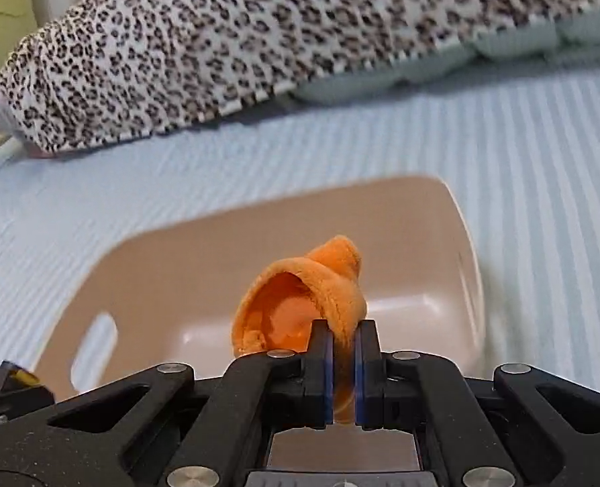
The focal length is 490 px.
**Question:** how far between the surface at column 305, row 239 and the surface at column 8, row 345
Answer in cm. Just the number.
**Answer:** 39.4

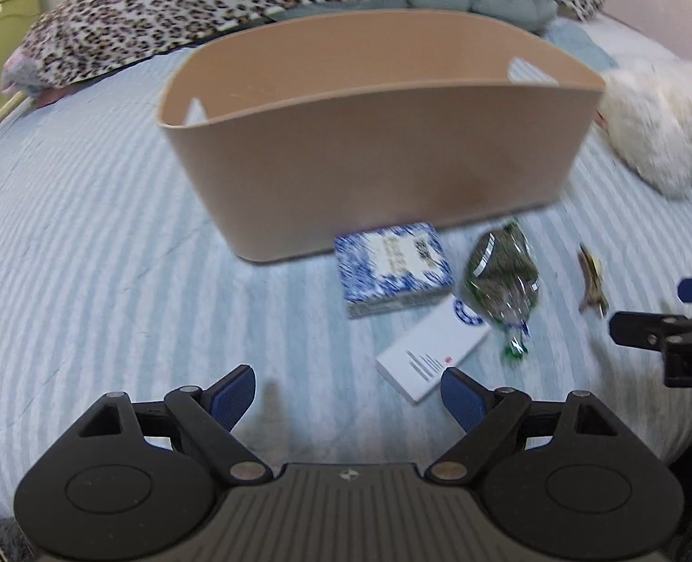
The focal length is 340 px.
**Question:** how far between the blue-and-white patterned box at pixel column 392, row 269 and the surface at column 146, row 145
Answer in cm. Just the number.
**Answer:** 32.0

